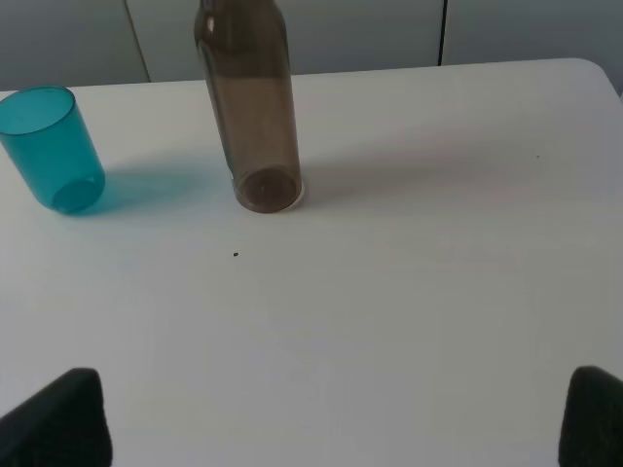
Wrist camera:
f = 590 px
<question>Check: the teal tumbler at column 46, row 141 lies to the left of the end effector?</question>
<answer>yes</answer>
